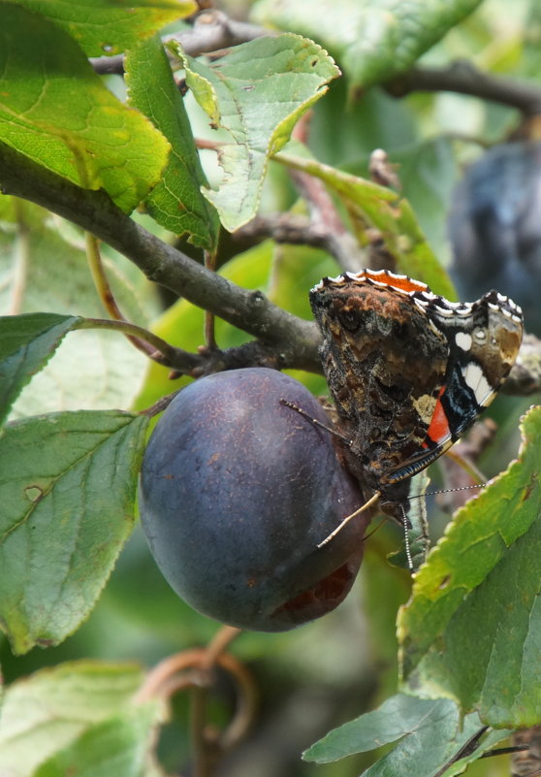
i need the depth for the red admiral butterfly roughly 21.9 cm
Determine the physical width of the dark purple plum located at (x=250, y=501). roughly 3.5 cm
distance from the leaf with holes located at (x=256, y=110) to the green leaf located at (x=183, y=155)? roughly 1.2 cm
